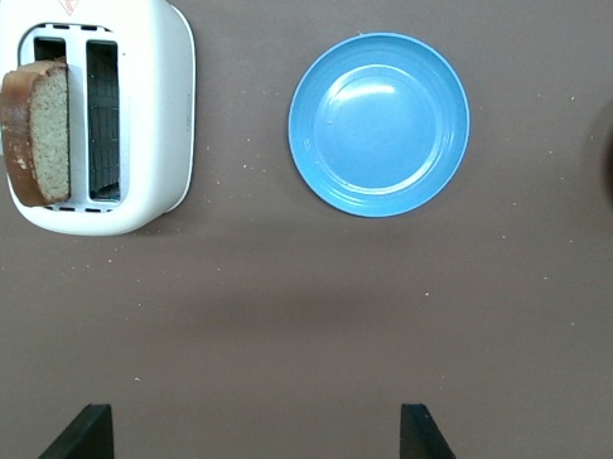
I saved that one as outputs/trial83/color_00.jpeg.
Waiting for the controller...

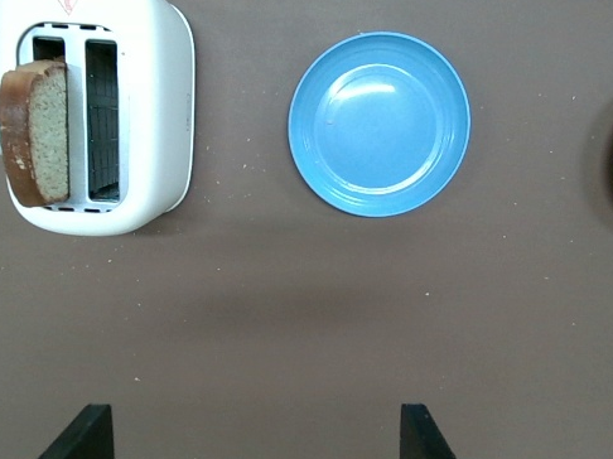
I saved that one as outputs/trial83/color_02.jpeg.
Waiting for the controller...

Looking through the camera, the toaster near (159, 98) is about 400 millimetres away.
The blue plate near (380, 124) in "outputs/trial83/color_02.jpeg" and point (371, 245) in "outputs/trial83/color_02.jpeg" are 142 millimetres apart.
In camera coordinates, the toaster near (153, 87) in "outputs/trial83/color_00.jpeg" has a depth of 393 millimetres.
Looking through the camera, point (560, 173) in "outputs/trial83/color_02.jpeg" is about 579 millimetres away.
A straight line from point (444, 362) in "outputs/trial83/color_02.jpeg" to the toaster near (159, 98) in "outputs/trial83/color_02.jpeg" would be 463 millimetres long.
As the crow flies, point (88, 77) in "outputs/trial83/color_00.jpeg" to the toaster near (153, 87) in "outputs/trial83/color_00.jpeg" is 53 millimetres.
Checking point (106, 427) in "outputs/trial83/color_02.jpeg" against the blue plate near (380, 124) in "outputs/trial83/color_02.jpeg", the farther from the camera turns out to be the blue plate near (380, 124) in "outputs/trial83/color_02.jpeg".
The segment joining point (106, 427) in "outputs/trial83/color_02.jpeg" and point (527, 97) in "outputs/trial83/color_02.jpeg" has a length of 558 millimetres.
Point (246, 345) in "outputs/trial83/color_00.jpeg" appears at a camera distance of 607 millimetres.
